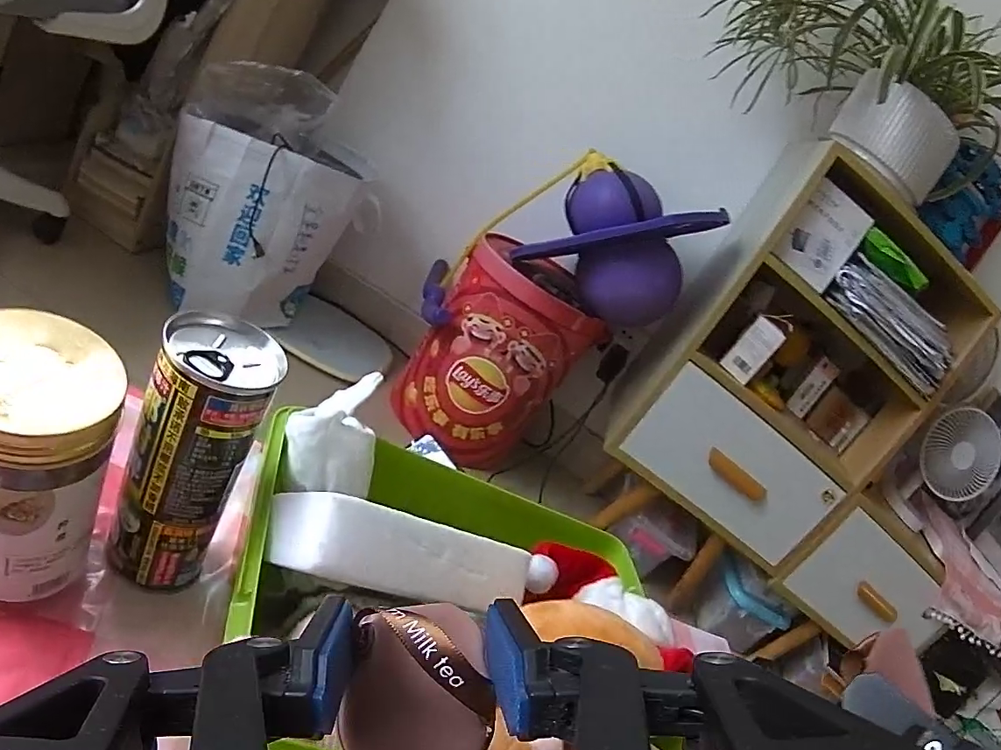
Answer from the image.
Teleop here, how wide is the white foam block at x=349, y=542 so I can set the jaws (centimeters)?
For the white foam block at x=349, y=542, the width is 3.1 cm.

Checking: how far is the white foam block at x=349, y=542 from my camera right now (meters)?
The white foam block at x=349, y=542 sits 0.235 m from the camera.

